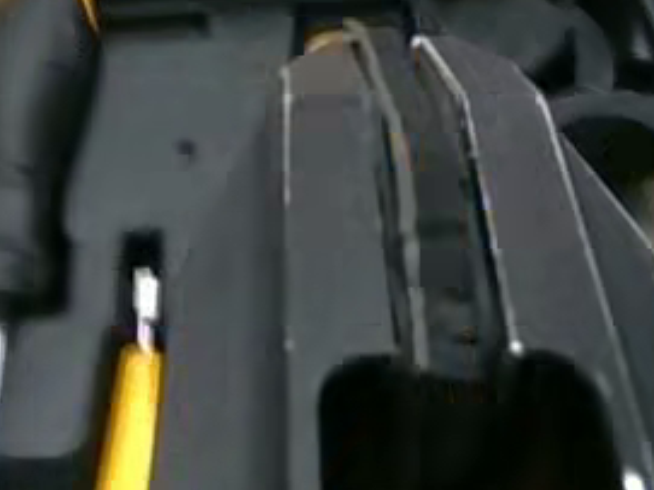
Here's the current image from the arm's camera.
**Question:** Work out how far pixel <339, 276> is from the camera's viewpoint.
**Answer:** Maybe 6.1cm.

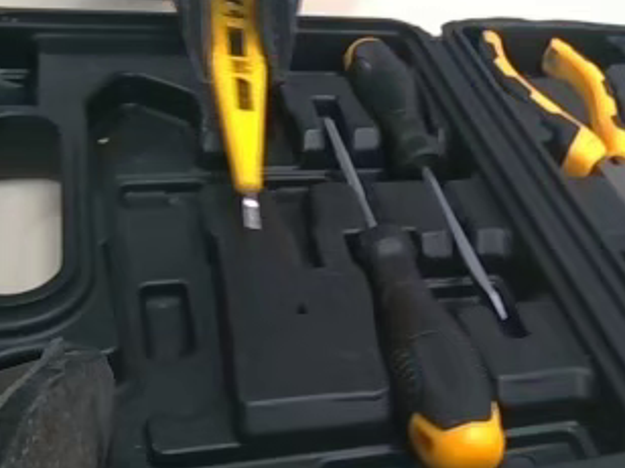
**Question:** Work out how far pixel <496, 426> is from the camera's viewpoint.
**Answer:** Maybe 19.5cm.

